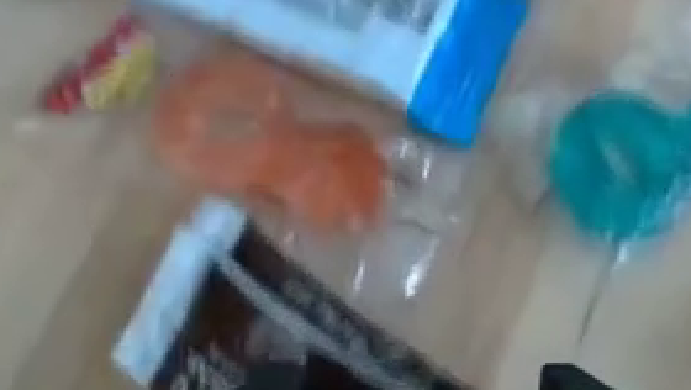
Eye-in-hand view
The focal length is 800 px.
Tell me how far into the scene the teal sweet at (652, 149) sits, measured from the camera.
5.4 inches
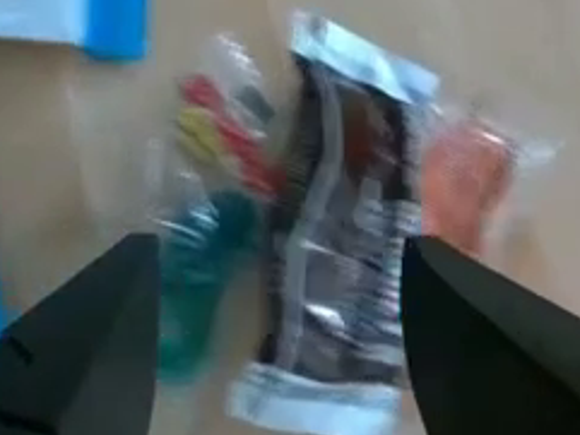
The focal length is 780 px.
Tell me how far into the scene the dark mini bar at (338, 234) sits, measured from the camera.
5.5 inches
